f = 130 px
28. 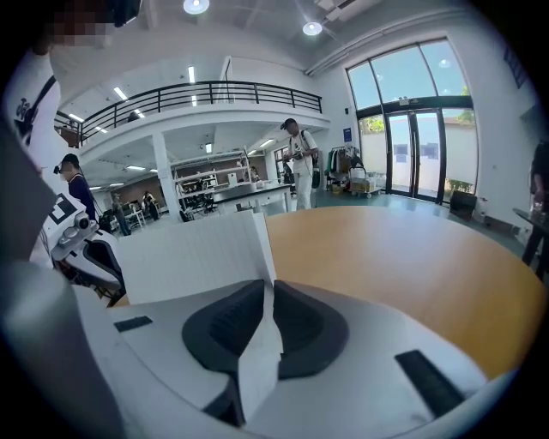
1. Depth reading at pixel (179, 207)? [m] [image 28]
2.83 m.
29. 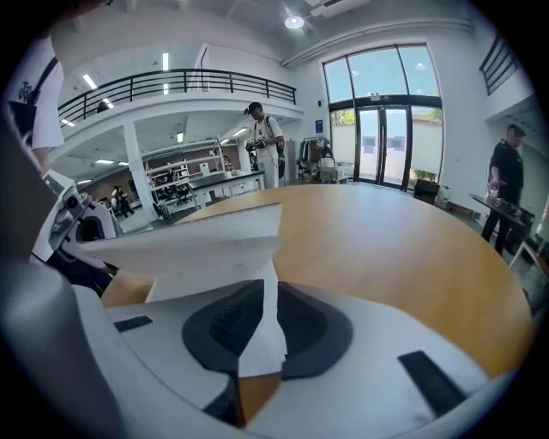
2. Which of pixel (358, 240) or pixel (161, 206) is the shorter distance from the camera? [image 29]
Pixel (358, 240).
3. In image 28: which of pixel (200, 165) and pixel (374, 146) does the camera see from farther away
Pixel (200, 165).
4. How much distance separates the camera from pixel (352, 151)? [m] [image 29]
3.70 m.
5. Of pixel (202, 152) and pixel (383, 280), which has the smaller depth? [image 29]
Pixel (383, 280).
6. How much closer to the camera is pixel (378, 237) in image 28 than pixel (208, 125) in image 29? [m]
3.88 m.
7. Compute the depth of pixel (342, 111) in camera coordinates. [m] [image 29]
3.28 m.
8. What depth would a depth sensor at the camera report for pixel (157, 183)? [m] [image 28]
4.72 m.
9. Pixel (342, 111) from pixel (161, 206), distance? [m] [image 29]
6.02 m.
